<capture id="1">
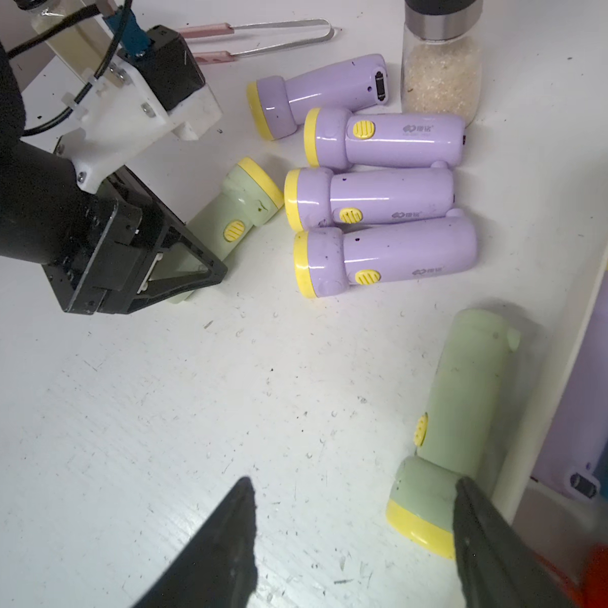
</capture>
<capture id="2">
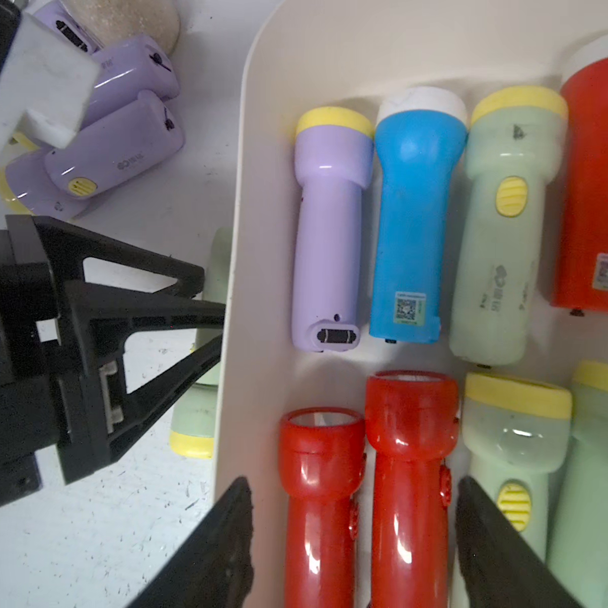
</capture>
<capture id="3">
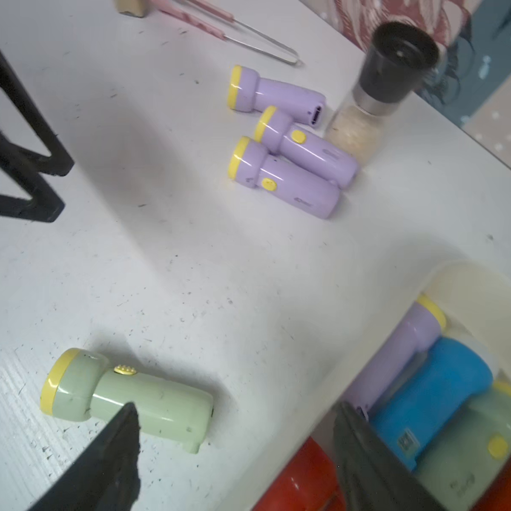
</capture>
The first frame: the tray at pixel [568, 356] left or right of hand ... right
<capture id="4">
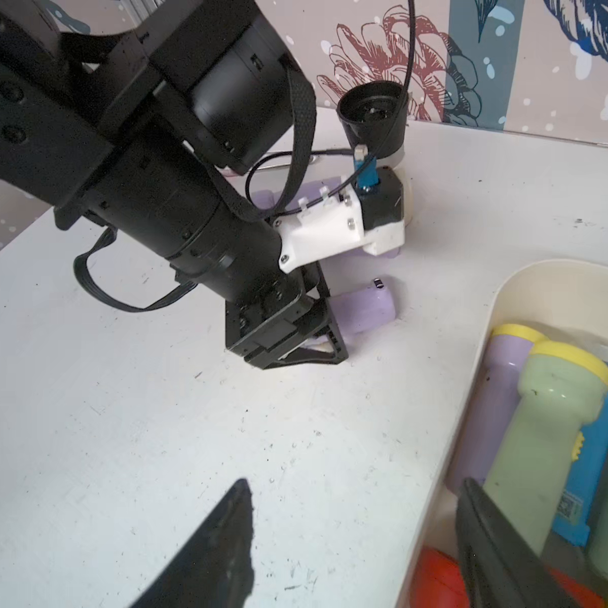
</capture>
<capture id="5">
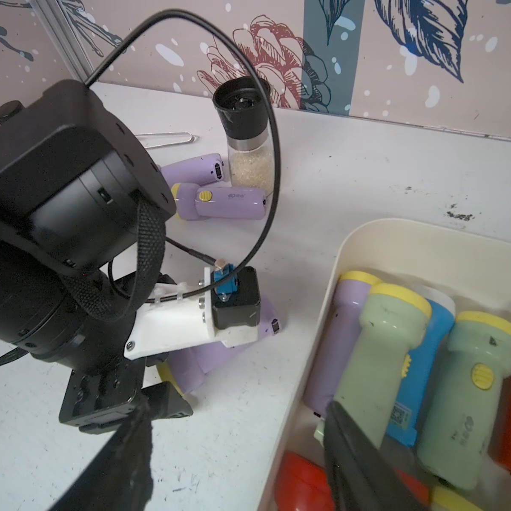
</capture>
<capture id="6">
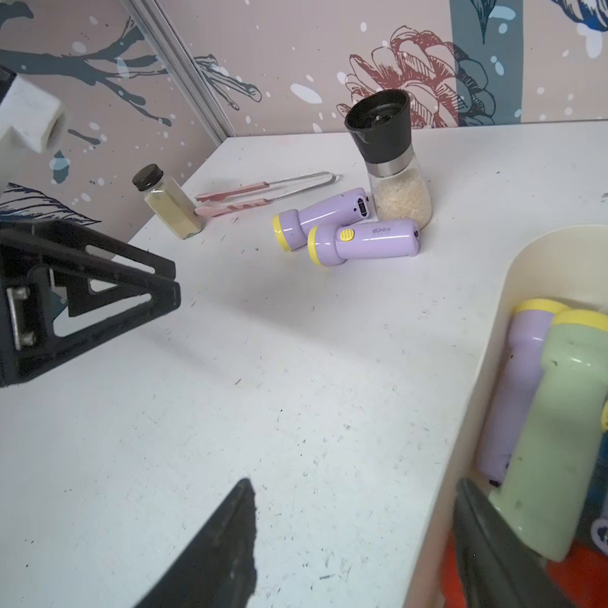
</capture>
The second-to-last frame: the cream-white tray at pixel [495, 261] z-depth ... 23.8 cm
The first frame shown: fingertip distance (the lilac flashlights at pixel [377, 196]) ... 19.0 cm
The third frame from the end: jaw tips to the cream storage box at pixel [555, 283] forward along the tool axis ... 17.0 cm
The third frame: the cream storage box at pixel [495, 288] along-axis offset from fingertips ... 14.2 cm
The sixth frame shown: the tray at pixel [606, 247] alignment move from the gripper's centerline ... 17.1 cm to the right / 1.4 cm up
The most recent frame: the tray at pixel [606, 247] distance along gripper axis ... 16.4 cm
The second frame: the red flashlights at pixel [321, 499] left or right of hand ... left
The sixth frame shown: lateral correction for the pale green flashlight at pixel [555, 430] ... right
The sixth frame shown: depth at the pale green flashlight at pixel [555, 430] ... 17.8 cm
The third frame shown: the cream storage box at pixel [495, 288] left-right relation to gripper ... right
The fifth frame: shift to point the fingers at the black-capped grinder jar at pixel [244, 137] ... 0.5 cm to the right / 5.2 cm up
